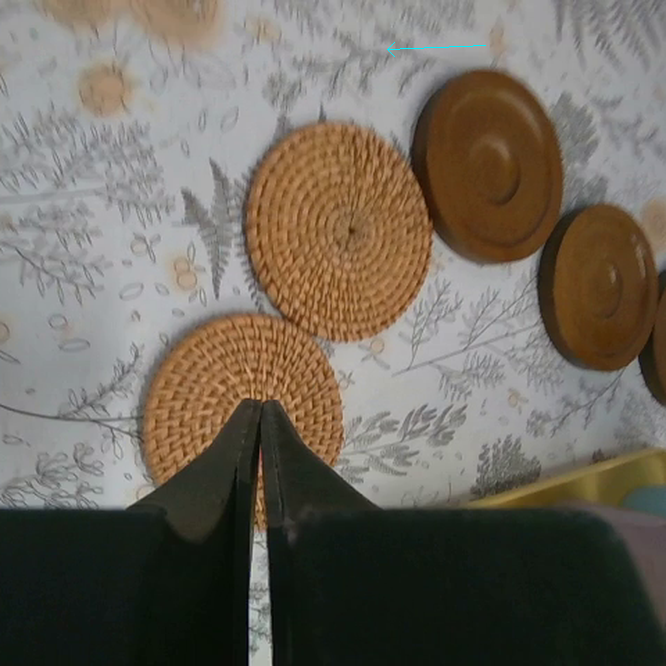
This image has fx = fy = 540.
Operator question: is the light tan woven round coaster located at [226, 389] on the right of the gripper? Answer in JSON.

{"answer": false}

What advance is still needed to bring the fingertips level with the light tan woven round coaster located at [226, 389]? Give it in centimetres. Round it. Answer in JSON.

{"answer_cm": 6}

